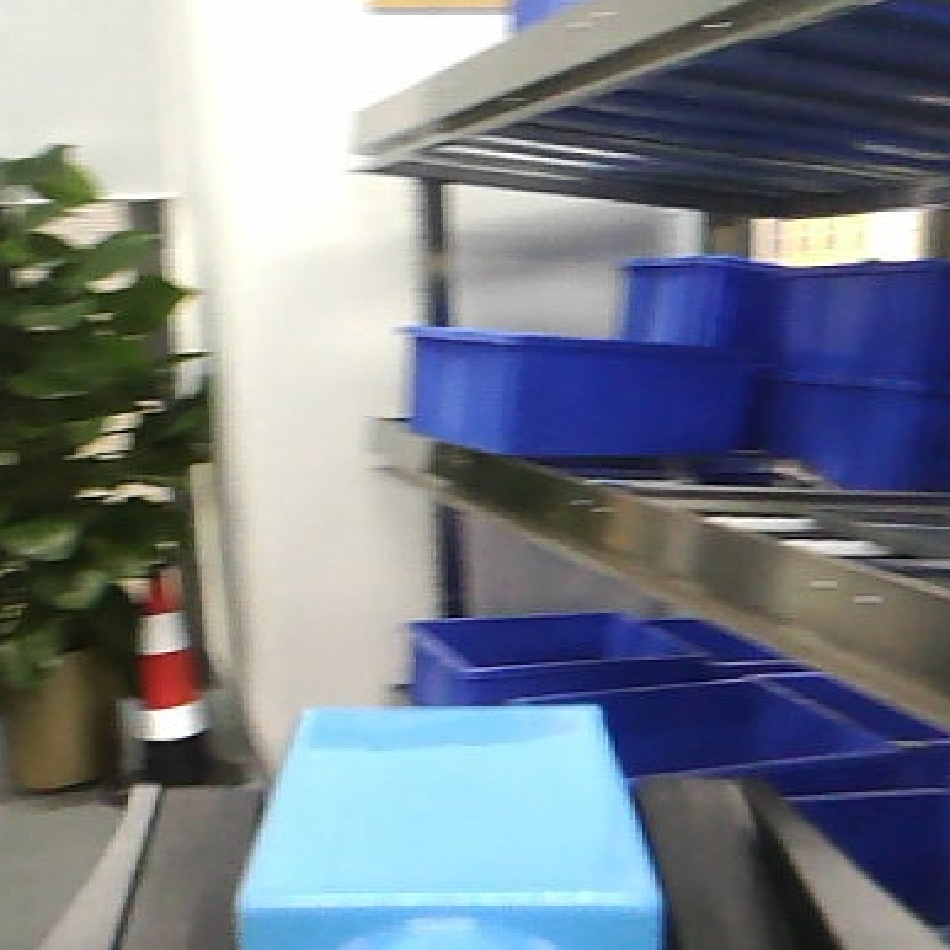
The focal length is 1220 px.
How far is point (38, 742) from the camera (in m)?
2.840
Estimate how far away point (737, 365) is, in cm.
189.2
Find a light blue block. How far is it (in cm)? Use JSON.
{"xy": [449, 818], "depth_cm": 9.7}
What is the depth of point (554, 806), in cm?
10.0
